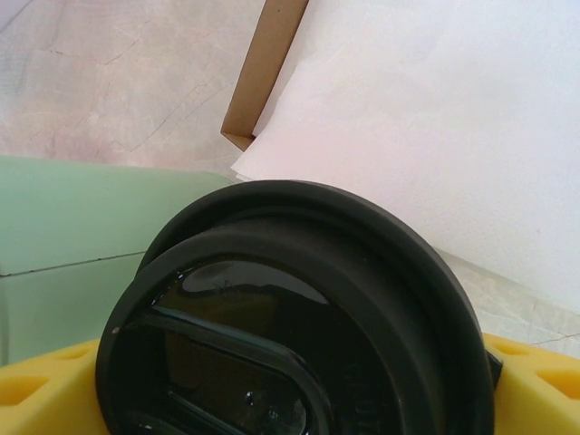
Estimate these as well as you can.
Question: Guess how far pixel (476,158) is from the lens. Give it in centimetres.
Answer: 12.0

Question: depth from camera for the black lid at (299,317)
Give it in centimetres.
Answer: 6.7

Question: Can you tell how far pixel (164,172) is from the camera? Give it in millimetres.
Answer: 181

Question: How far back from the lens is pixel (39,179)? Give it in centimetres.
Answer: 11.6

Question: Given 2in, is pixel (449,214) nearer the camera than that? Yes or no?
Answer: no

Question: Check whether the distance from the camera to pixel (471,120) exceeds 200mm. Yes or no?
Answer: no

